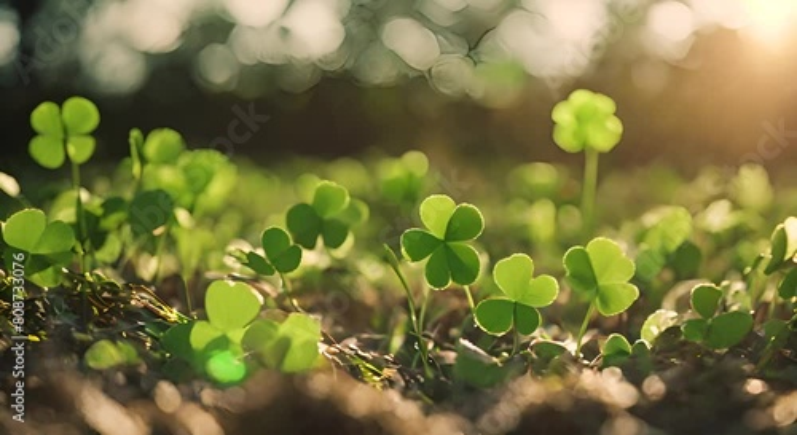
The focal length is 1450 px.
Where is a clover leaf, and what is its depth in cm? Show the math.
Location: (600, 279)
Opposite edges: (579, 352), (596, 238)
Size in the image = √((596 - 579)² + (352 - 238)²) = 115 px
Real size ≈ 3.0 cm
Depth = focal length × real size / size in the image = 1450 × 3.0 / 115 = 37.8 cm
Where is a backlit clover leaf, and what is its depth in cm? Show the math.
Location: (217, 332)
Opposite edges: (196, 370), (244, 284)
Size in the image = √((244 - 196)² + (370 - 284)²) = 98 px
Real size ≈ 2.3 cm
Depth = focal length × real size / size in the image = 1450 × 2.3 / 98 = 34.0 cm
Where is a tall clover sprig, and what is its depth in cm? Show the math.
Location: (66, 144)
Opposite edges: (61, 105), (83, 268)
Size in the image = √((83 - 61)² + (268 - 105)²) = 164 px
Real size ≈ 5.2 cm
Depth = focal length × real size / size in the image = 1450 × 5.2 / 164 = 46.0 cm
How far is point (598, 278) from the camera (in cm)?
37.1
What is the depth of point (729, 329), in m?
0.356
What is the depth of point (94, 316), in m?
0.369
